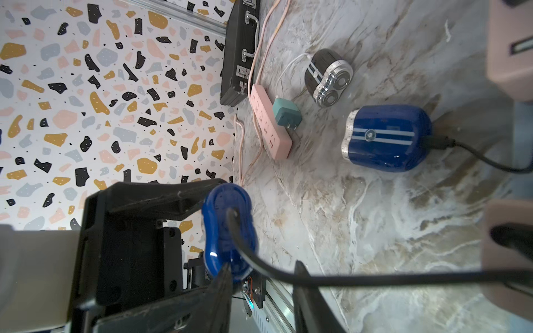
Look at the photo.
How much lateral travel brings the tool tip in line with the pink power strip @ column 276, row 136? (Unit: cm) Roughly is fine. Measured sideways from the fingers, the position of the pink power strip @ column 276, row 136 is 2 cm to the right.
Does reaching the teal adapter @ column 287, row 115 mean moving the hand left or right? Horizontally, the teal adapter @ column 287, row 115 is offset from the gripper to the right.
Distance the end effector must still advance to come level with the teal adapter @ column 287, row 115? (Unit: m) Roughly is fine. Along the gripper's pointing direction, the teal adapter @ column 287, row 115 lies ahead of the fingertips by 0.25 m.
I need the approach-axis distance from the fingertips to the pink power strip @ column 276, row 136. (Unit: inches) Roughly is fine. The approach-axis offset between the TCP and the pink power strip @ column 276, row 136 is 10 in.
